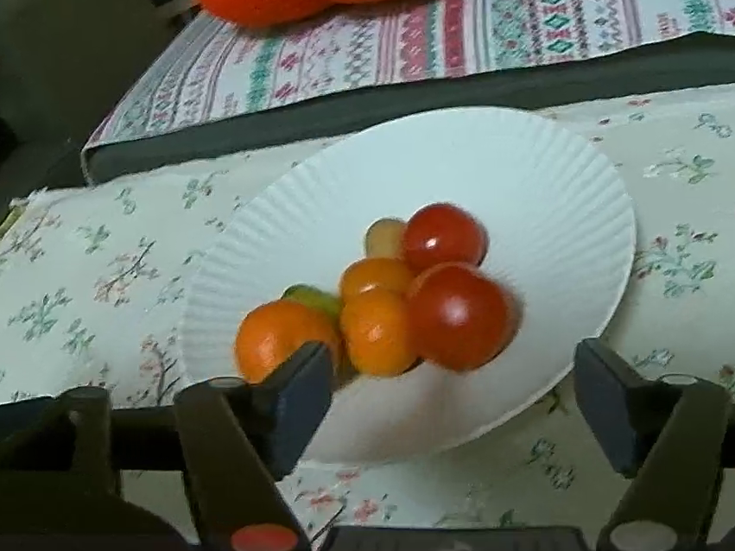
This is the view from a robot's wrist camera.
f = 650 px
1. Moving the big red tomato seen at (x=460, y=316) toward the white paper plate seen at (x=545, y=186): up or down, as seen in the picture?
Up
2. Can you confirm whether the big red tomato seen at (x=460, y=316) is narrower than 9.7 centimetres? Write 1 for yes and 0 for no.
1
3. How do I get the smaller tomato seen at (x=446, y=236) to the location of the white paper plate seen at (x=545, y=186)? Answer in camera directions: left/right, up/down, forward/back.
4.7 centimetres right, 2.3 centimetres up, 1.2 centimetres forward
